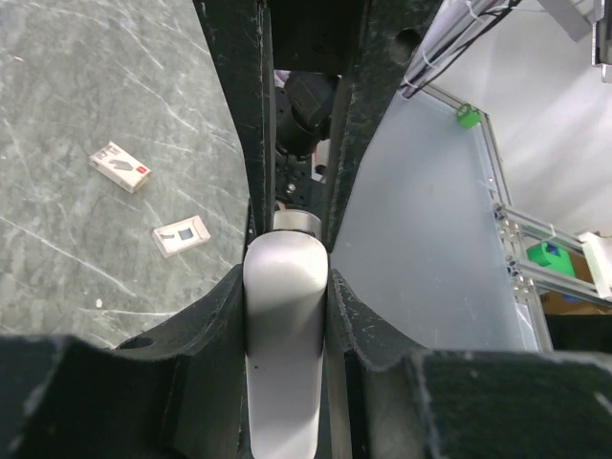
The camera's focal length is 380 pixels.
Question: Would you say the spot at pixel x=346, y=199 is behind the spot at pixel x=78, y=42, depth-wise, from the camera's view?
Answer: No

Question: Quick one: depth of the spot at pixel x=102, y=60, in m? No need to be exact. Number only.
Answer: 0.46

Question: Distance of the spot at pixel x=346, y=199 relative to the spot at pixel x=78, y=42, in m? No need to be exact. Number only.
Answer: 0.48

